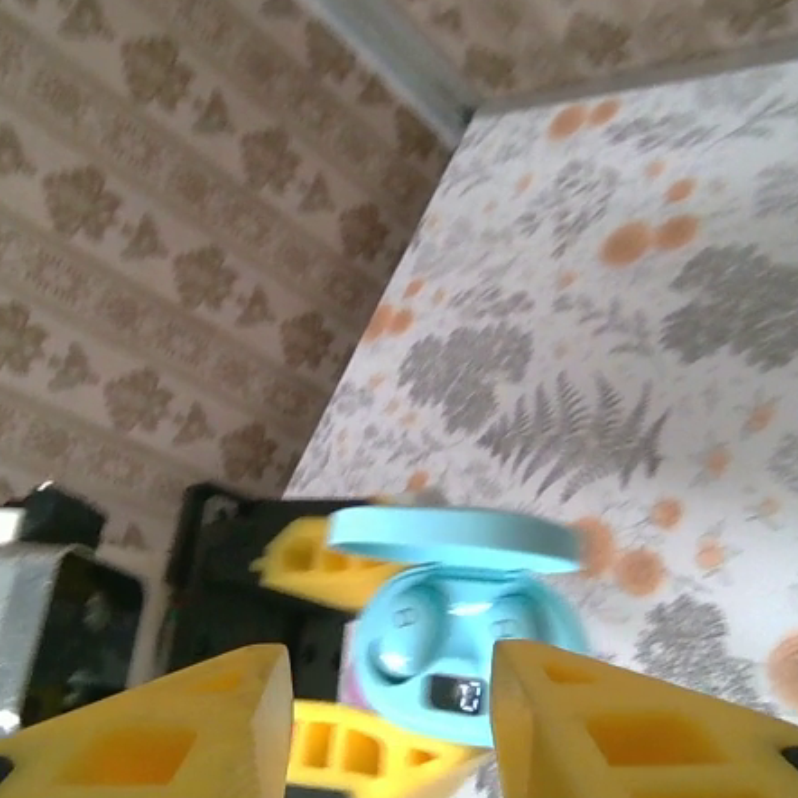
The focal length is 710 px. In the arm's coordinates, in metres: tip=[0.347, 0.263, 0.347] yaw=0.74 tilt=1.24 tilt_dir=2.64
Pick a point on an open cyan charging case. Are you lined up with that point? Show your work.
Open cyan charging case: pixel (470, 668)
Where the gripper would land, going straight down: right of the image
Error right in the image ~ -0.036 m
Error up in the image ~ 0.024 m
Image right, in the arm's axes = (cos(yaw), sin(yaw)) = (cos(0.74), sin(0.74)) = (0.738, 0.674)
Image up, in the arm's axes = (-sin(yaw), cos(yaw)) = (-0.674, 0.738)
Move = error right * image right + error up * image up = -0.036 * (0.738, 0.674) + 0.024 * (-0.674, 0.738) = (-0.043, -0.007) m
Goal = tip + move = (0.347, 0.263) + (-0.043, -0.007) = (0.304, 0.256) m
Distance to move = sqrt((-0.043)**2 + (-0.007)**2) = 0.044 m
Lined up (within 0.02 m)? 0.044 >= 0.02, so no
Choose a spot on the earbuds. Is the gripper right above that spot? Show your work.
Earbuds: pixel (430, 620)
Where the gripper would land, going straight down: right of the image
Error right in the image ~ -0.042 m
Error up in the image ~ 0.036 m
Image right, in the arm's axes = (cos(yaw), sin(yaw)) = (cos(0.74), sin(0.74)) = (0.738, 0.674)
Image up, in the arm's axes = (-sin(yaw), cos(yaw)) = (-0.674, 0.738)
Move = error right * image right + error up * image up = -0.042 * (0.738, 0.674) + 0.036 * (-0.674, 0.738) = (-0.055, -0.002) m
Goal = tip + move = (0.347, 0.263) + (-0.055, -0.002) = (0.292, 0.261) m
Distance to move = sqrt((-0.055)**2 + (-0.002)**2) = 0.055 m
Lined up (within 0.02 m)? 0.055 >= 0.02, so no
